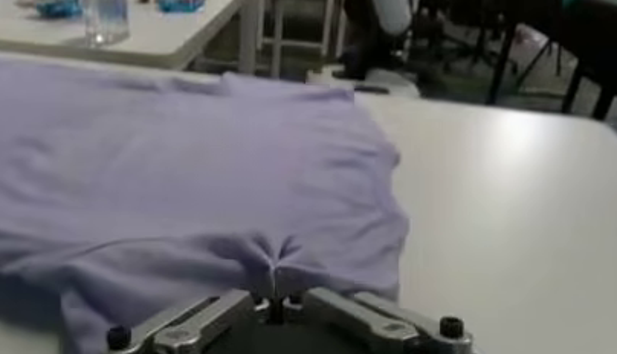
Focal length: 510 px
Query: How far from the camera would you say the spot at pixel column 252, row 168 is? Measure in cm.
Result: approximately 45.5 centimetres
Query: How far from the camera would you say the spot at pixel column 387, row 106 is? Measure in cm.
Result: approximately 65.5 centimetres
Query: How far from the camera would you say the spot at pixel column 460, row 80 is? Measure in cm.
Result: approximately 366.4 centimetres
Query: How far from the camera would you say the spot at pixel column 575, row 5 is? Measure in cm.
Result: approximately 228.3 centimetres
